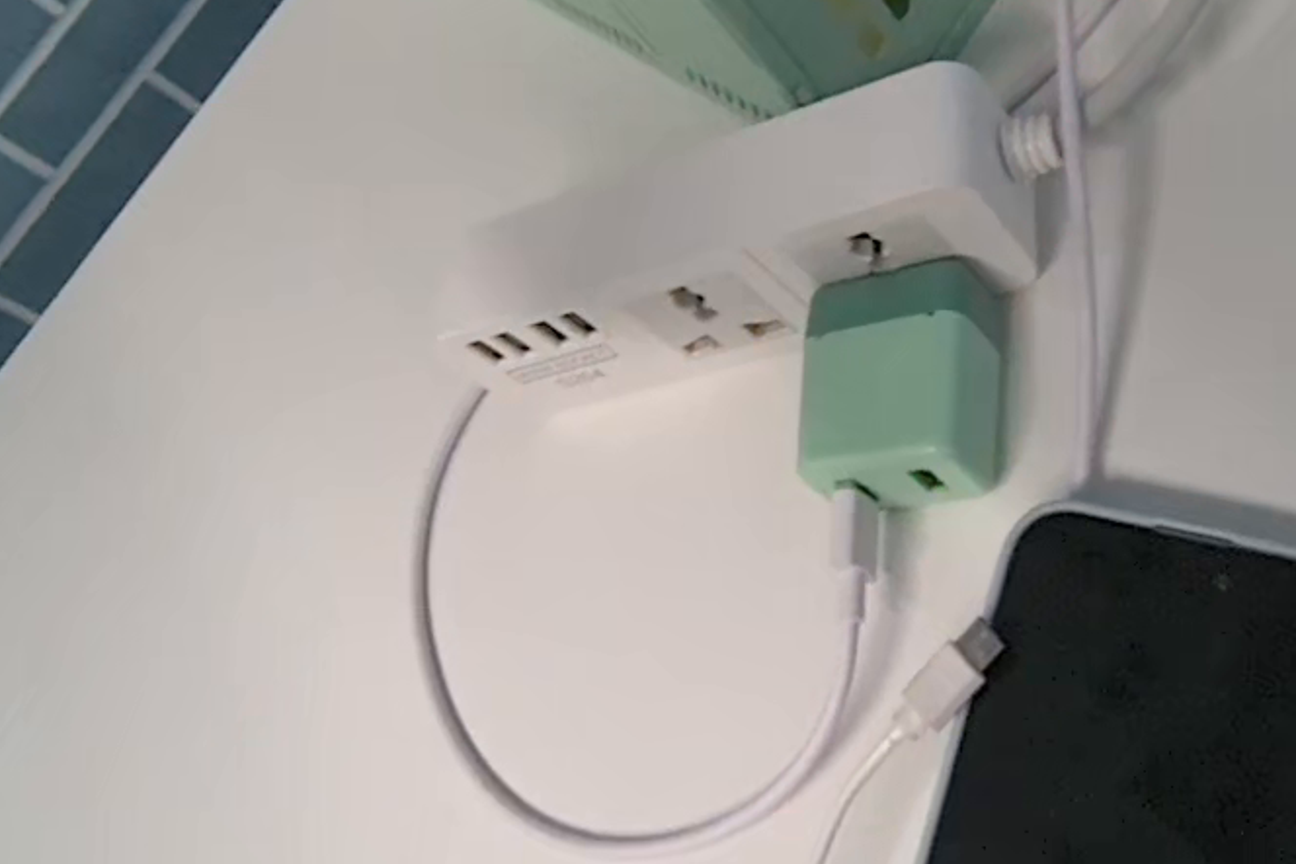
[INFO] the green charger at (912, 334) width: 4.4 cm.
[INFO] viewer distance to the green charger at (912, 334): 28.4 cm.
